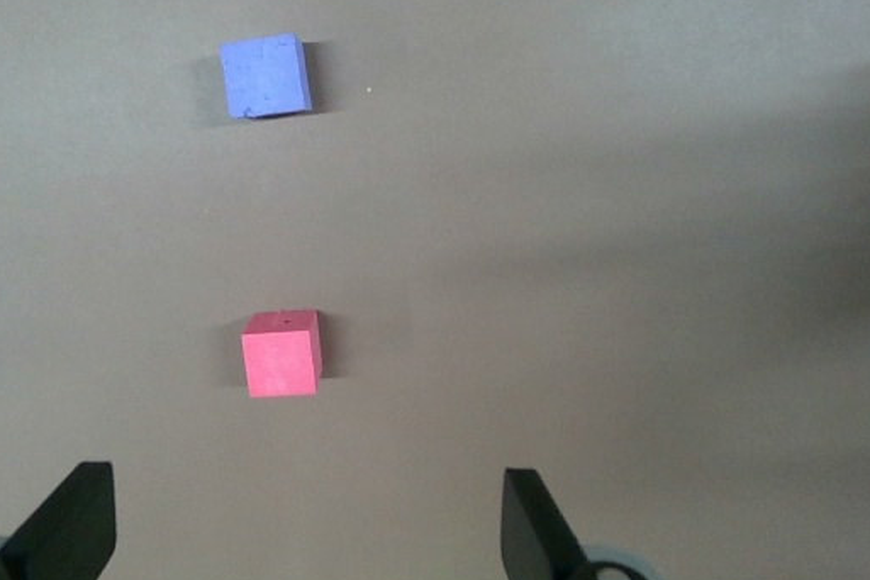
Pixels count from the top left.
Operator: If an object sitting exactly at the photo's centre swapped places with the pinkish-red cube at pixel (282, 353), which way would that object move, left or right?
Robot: Left
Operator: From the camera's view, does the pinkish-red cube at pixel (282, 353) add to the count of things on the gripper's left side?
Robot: Yes
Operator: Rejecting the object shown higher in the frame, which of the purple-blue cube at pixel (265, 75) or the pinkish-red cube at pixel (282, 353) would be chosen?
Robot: The pinkish-red cube
